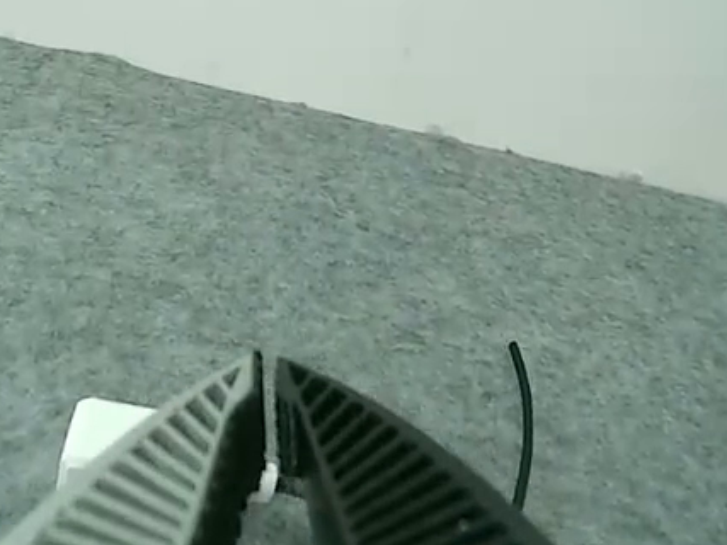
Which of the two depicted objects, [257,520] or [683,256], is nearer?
[257,520]

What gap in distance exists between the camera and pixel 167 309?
28.2 cm

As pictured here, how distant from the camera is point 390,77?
1.385ft

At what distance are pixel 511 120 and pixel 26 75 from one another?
262 millimetres

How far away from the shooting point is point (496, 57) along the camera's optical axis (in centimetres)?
41.5

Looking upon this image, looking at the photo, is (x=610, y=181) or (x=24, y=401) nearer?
(x=24, y=401)

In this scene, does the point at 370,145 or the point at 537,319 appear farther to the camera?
the point at 370,145

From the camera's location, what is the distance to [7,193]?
0.31 m

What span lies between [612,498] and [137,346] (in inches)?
6.72

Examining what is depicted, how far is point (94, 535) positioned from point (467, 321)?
0.25m

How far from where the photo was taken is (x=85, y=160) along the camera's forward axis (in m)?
0.34

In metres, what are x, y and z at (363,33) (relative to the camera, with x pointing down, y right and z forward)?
(-0.128, 0.000, 0.406)

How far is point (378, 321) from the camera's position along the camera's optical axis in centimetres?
30.9

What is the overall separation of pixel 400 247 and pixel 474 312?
0.155ft

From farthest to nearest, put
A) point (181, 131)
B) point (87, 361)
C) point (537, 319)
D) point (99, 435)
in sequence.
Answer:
point (181, 131), point (537, 319), point (87, 361), point (99, 435)

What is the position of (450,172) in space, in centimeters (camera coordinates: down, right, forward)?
(-5.4, 4.7, 41.9)

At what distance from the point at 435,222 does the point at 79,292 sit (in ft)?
0.57

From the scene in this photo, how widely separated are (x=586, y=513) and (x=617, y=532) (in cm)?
1.1

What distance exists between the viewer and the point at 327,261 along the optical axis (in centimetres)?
32.9

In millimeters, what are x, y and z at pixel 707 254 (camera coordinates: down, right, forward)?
(-10, 184, 420)

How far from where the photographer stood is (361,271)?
1.083 feet

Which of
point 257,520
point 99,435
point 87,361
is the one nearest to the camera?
point 99,435

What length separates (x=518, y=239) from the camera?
384 millimetres
